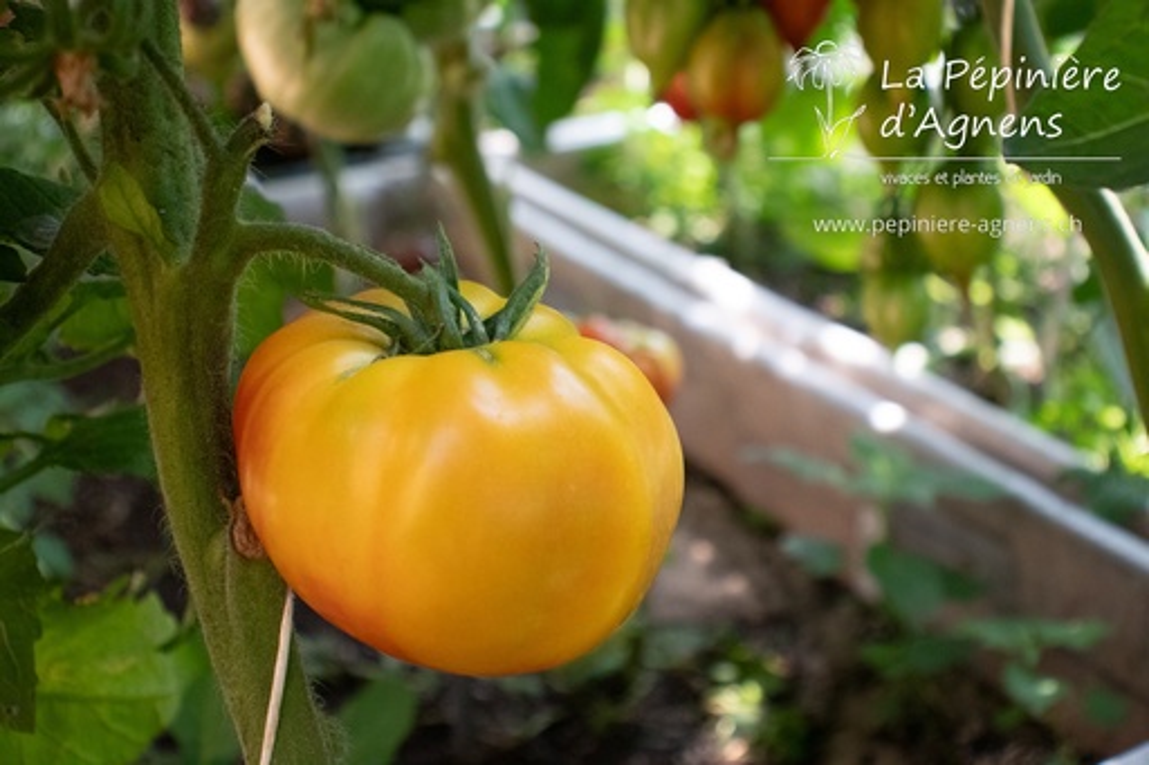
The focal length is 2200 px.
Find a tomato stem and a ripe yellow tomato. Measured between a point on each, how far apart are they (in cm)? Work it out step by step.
Tomato stem: pixel (443, 310), depth ≈ 45.7 cm
Ripe yellow tomato: pixel (458, 485), depth ≈ 44.2 cm
Difference across the image ≈ 3.6 cm
Depth difference = 45.7 - 44.2 = 1.5 cm
Distance = √(difference across the image² + depth difference²) = √(3.6² + 1.5²) = 3.9 cm
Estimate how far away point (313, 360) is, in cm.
45.7
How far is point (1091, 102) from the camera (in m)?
0.48
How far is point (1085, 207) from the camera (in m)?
0.57
